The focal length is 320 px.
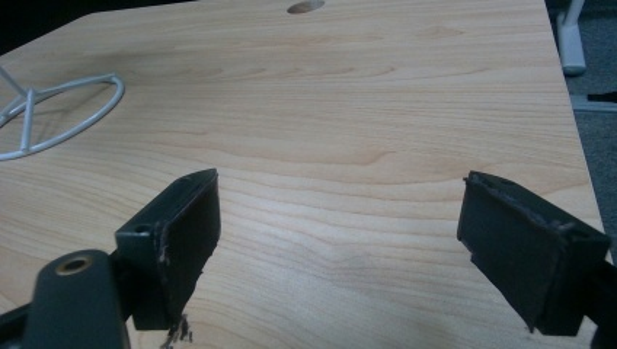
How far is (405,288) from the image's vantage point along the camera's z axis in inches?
4.94

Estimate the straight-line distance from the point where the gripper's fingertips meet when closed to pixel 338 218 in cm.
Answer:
4.7

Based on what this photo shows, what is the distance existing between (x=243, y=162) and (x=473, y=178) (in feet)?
0.471

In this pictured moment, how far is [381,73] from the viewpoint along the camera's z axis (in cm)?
24.7

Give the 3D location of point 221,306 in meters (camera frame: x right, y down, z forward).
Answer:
(-0.037, 0.057, 0.136)

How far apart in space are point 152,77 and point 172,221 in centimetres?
32.3

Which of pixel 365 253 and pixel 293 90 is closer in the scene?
pixel 365 253

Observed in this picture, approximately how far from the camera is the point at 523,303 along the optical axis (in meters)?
0.073

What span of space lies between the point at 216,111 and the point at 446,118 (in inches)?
6.79

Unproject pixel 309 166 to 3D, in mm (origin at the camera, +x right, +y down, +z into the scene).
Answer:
(1, -5, 187)

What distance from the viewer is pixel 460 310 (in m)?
0.116

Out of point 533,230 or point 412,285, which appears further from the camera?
point 412,285

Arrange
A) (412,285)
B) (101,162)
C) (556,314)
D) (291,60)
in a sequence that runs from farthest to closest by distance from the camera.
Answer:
1. (291,60)
2. (101,162)
3. (412,285)
4. (556,314)

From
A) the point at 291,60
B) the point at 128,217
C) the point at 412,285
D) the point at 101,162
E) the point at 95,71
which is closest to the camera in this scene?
the point at 412,285

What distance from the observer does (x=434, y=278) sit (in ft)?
0.413

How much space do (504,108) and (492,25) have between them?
12.2cm

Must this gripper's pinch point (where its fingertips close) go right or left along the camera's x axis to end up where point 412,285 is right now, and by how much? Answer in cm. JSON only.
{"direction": "right", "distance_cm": 3.3}

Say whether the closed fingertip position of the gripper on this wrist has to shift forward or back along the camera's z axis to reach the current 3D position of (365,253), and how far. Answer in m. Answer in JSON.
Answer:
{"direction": "forward", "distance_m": 0.028}

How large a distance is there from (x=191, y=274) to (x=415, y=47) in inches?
10.18

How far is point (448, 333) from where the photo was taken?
0.364ft

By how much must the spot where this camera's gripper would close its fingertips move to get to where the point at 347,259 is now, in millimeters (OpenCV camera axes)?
(9, 29, 27)

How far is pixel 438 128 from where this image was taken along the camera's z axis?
189mm

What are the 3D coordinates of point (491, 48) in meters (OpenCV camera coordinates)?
(0.141, -0.097, 0.241)

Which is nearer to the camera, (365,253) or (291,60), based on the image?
(365,253)

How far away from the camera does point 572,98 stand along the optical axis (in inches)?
40.17

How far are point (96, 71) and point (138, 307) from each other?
1.381 feet

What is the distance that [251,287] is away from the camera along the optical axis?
0.140m
